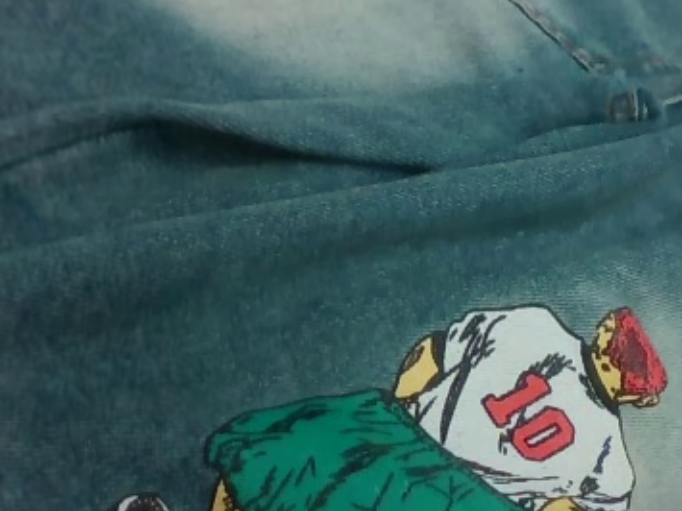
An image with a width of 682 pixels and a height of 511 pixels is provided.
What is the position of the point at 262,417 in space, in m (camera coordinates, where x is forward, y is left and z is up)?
(0.229, 0.016, -0.032)

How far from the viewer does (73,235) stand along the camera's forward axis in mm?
230

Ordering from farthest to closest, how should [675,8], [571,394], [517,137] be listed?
1. [675,8]
2. [517,137]
3. [571,394]

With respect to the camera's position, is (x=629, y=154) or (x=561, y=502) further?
(x=629, y=154)

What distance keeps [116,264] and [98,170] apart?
0.034m

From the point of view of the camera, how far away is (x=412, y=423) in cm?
24.8

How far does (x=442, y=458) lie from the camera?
0.245 meters

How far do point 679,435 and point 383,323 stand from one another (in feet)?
0.285

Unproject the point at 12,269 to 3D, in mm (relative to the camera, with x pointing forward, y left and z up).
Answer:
(205, 56, -3)

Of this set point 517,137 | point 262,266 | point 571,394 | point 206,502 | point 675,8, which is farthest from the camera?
point 675,8

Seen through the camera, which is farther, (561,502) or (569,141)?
(569,141)

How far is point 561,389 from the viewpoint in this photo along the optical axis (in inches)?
11.03

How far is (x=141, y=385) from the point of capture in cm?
21.9

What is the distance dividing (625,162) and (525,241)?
0.124ft

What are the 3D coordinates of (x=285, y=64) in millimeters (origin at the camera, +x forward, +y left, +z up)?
(307, 14, 49)

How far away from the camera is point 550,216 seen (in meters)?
0.302

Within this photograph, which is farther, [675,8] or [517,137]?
[675,8]

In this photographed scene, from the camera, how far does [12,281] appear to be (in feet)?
0.673

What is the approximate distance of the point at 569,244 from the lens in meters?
0.307

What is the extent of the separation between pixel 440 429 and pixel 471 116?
10.0cm

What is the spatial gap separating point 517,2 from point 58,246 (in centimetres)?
21.3

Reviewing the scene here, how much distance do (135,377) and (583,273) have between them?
0.441ft

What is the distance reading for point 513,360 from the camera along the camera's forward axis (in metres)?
0.277
